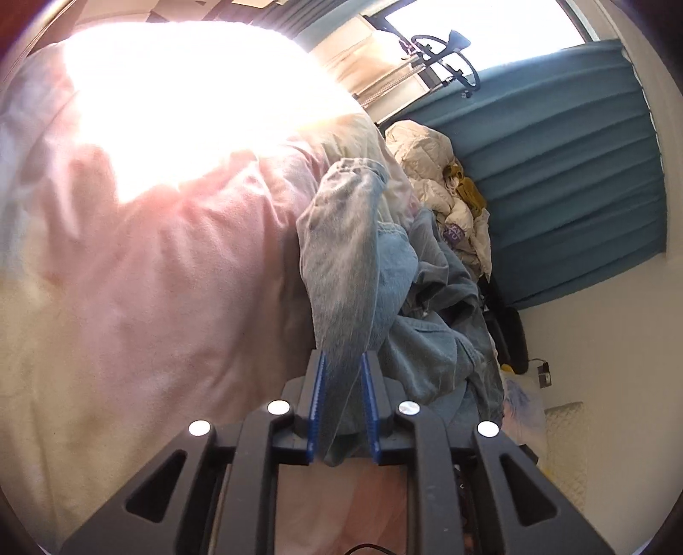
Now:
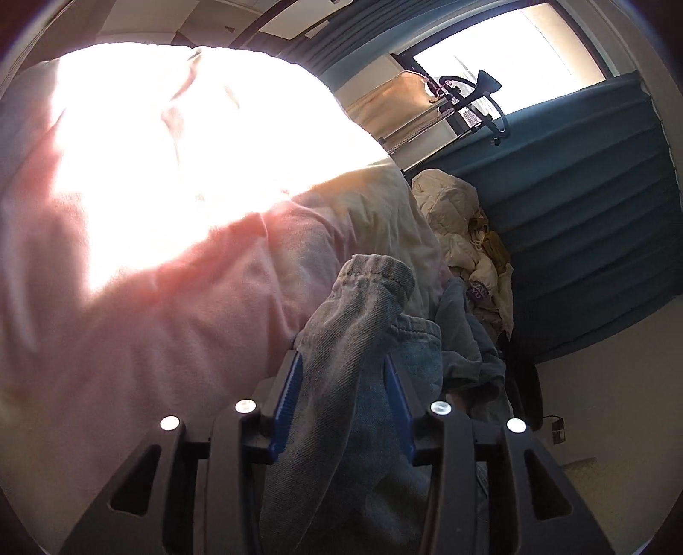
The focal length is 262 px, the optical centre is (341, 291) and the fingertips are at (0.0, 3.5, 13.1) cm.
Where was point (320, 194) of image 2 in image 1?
[298, 133]
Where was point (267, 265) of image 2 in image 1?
[259, 179]
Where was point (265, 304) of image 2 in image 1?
[261, 201]
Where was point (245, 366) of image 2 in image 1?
[247, 242]
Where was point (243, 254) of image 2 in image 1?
[241, 171]
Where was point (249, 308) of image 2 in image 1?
[248, 202]
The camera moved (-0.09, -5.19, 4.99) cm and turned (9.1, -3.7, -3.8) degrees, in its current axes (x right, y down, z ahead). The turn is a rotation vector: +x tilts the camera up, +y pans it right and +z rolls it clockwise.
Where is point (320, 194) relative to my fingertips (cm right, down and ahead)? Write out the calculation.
Match in image 1: (298, 133)
Lens distortion: too large to triangulate
Estimated depth ≈ 25.6 cm
Right of the camera ≈ -2.1 cm
Down from the camera ≈ -9.9 cm
Offset = (right, down, depth) − fingertips = (-2.1, -9.9, 25.6) − (0.0, 3.5, 13.1) = (-2.1, -13.4, 12.5) cm
Is that point where the fingertips would close? no
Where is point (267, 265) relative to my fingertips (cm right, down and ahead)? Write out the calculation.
Match in image 1: (259, 179)
Lens distortion: too large to triangulate
Estimated depth ≈ 17.4 cm
Right of the camera ≈ -5.1 cm
Down from the camera ≈ -1.8 cm
Offset = (right, down, depth) − fingertips = (-5.1, -1.8, 17.4) − (0.0, 3.5, 13.1) = (-5.1, -5.3, 4.3) cm
Is that point where the fingertips would close? no
